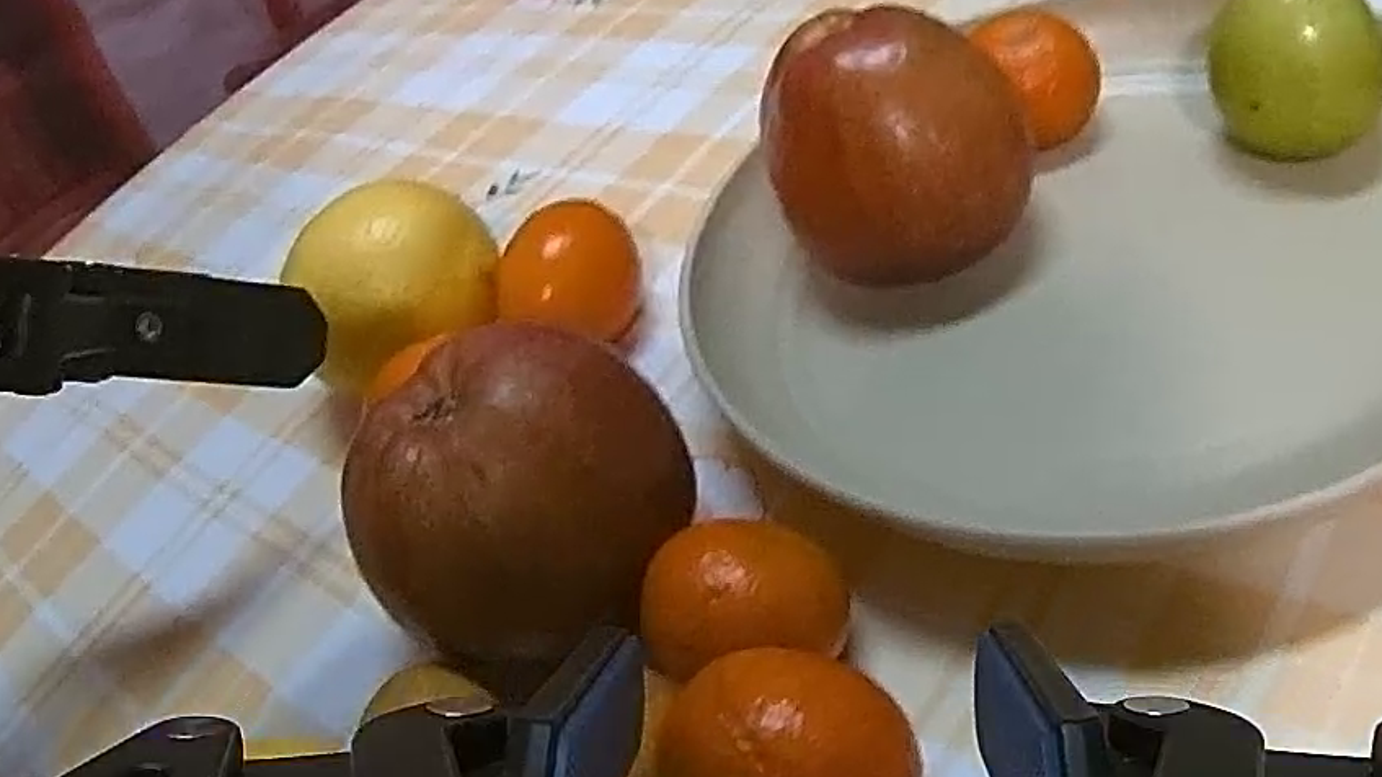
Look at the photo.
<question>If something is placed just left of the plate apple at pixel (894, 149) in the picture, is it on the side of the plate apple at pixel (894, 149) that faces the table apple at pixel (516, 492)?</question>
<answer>yes</answer>
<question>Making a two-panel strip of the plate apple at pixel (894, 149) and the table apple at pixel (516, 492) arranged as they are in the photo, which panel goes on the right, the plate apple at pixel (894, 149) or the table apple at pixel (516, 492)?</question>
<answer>the plate apple</answer>
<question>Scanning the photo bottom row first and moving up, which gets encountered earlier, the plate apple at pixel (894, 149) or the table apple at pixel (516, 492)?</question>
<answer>the table apple</answer>
